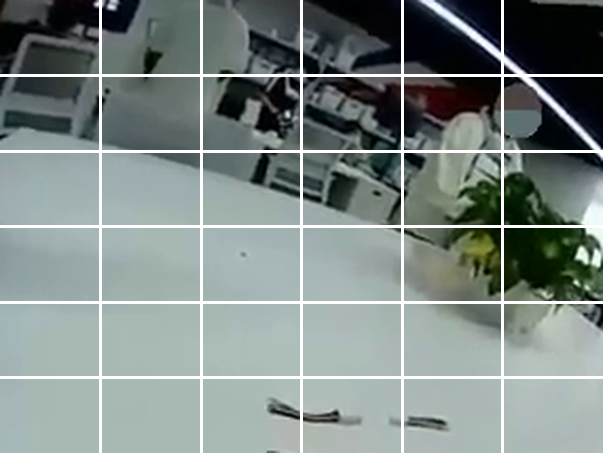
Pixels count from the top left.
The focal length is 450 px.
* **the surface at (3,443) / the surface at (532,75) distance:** 5.46 metres
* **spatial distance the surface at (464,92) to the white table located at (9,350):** 6.34 metres
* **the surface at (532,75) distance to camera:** 4.49 metres
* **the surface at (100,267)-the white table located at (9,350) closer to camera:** the white table located at (9,350)
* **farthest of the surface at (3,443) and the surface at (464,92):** the surface at (464,92)
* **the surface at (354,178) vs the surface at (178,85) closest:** the surface at (178,85)
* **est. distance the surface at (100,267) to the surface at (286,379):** 0.24 metres
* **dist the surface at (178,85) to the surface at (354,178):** 1.67 metres
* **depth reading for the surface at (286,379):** 0.39 metres
